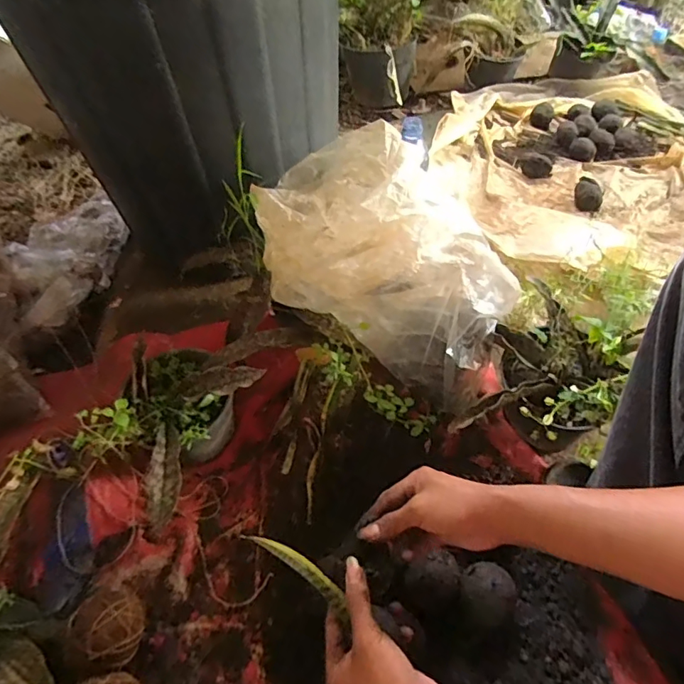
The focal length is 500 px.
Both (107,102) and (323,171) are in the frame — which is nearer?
(107,102)

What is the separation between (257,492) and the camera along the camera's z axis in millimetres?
656

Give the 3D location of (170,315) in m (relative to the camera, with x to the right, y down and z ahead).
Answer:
(-0.276, -0.049, 0.843)

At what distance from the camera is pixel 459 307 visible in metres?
0.61

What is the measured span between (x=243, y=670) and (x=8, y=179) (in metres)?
1.02

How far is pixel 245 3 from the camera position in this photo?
1.681 feet

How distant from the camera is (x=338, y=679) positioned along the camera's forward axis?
1.366ft

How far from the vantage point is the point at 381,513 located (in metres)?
0.47

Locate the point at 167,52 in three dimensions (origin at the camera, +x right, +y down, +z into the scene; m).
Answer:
(-0.185, -0.314, 0.529)

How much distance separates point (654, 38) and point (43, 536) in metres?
1.74

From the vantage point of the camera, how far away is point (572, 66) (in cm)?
117.0

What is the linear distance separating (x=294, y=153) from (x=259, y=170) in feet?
0.21

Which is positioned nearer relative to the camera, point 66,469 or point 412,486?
point 412,486

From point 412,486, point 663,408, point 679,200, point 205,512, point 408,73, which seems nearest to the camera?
point 663,408

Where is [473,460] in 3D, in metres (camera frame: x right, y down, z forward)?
(0.178, 0.154, 0.667)

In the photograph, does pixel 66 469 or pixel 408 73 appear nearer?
pixel 66 469

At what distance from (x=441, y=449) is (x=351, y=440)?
0.394 feet

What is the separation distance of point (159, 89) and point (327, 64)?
0.762 ft

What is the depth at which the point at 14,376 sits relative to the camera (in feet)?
2.41

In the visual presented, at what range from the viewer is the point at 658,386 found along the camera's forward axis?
401 mm

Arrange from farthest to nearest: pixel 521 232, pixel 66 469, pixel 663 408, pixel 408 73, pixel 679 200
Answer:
1. pixel 408 73
2. pixel 679 200
3. pixel 521 232
4. pixel 66 469
5. pixel 663 408

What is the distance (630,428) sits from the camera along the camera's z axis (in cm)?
46.9

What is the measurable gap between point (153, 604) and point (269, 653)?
14.0 cm
